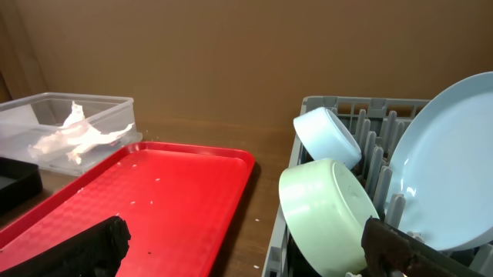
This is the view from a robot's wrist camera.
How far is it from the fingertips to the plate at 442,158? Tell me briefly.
The plate at 442,158 is 30.1 cm away.

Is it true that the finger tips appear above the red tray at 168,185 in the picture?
No.

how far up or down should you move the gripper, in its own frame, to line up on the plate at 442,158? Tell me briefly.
Shift 7.0 cm down.

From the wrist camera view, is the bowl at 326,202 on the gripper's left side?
No

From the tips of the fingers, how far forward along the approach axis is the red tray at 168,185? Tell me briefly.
Roughly 29.1 cm ahead of the tips.

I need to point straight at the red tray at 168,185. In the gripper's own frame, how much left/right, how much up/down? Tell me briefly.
It's 13.5 cm to the left and 18.6 cm down.

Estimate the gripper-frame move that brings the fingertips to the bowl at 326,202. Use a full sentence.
It's 6.6 cm to the right, 6.0 cm down and 9.0 cm forward.

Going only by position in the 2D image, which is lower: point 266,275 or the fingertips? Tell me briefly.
In the 2D image, point 266,275 appears lower than the fingertips.

